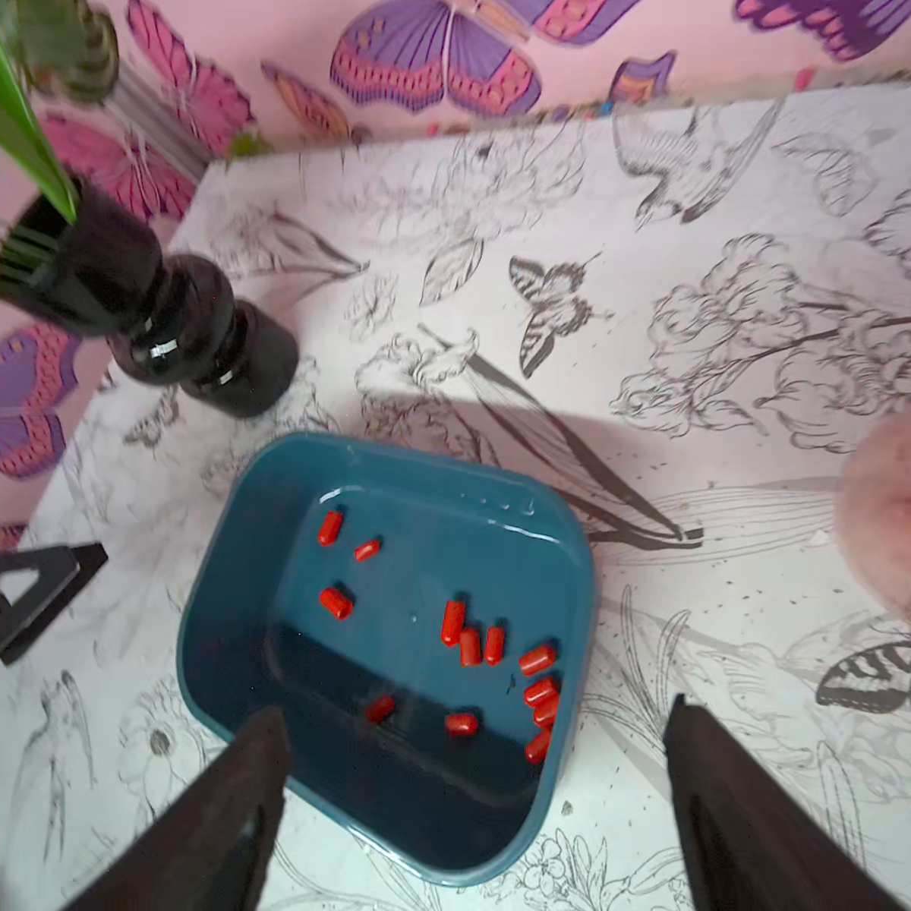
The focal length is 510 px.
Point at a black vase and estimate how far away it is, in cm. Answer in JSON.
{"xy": [84, 273], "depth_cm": 31.0}
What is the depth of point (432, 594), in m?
0.319
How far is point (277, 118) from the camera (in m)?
0.577
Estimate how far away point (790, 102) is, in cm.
32.6
